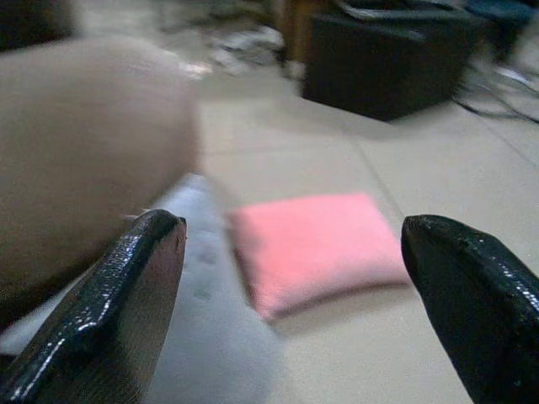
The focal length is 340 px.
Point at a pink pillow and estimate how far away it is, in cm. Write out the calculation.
Pixel: (309, 248)
Endpoints: (241, 267), (389, 227)
Size in the image = √((389 − 241)² + (267 − 227)²) = 153 px
True size ≈ 32.3 cm
Distance = focal length × true size / size in the image = 340 × 32.3 / 153 = 71.8 cm
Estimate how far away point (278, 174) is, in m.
0.961
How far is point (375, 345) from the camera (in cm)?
64.3
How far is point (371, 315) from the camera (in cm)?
68.5
